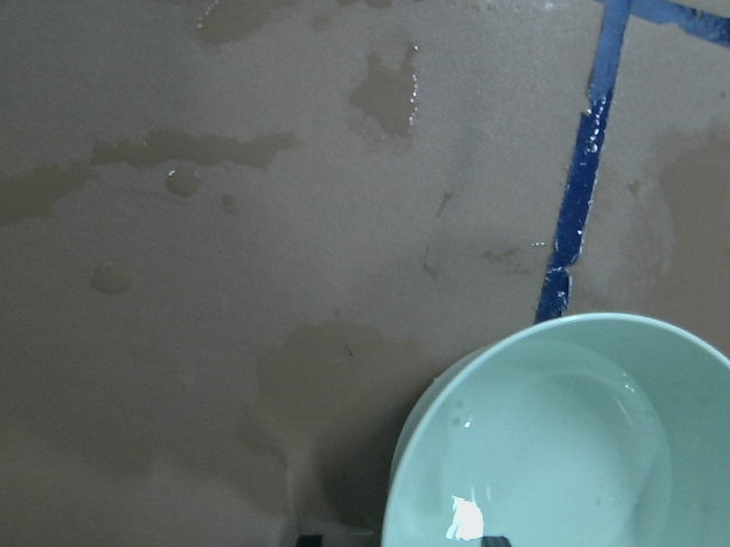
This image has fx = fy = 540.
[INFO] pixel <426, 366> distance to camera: 17.9 cm
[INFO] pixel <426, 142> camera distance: 18.0 cm
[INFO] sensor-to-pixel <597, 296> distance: 18.8 cm
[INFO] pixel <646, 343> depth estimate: 15.2 cm
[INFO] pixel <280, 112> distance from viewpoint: 17.2 cm
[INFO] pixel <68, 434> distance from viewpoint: 16.2 cm
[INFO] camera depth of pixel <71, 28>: 16.3 cm
